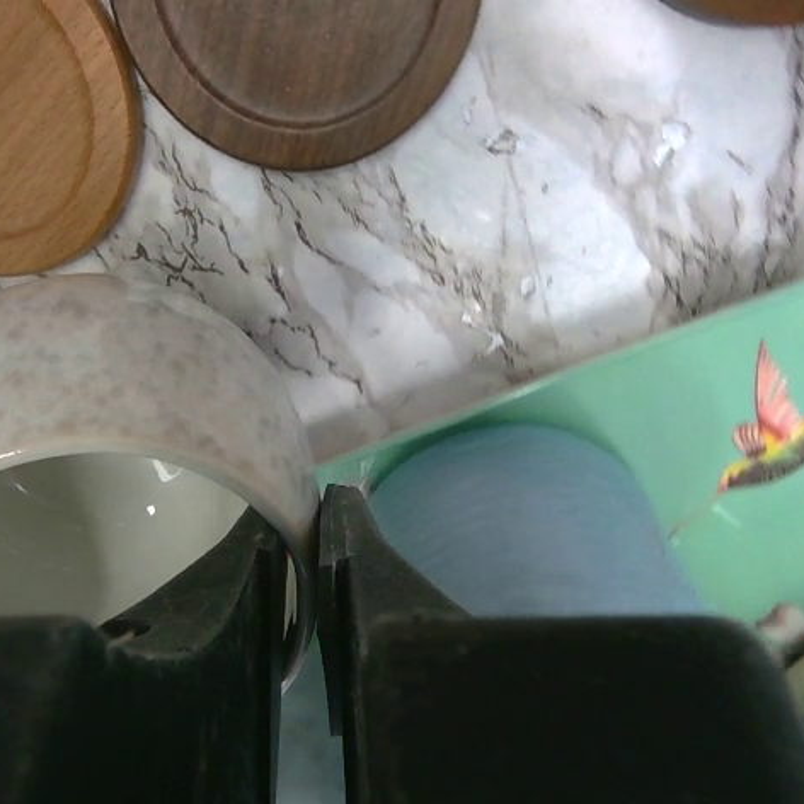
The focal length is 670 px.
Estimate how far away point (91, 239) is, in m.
0.189
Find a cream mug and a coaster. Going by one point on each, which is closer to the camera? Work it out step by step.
Cream mug: pixel (72, 442), depth ~ 9.6 cm
Coaster: pixel (292, 86), depth ~ 16.8 cm
Comparison: 9.6 < 16.8
Answer: cream mug
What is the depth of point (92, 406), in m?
0.101
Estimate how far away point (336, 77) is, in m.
0.167
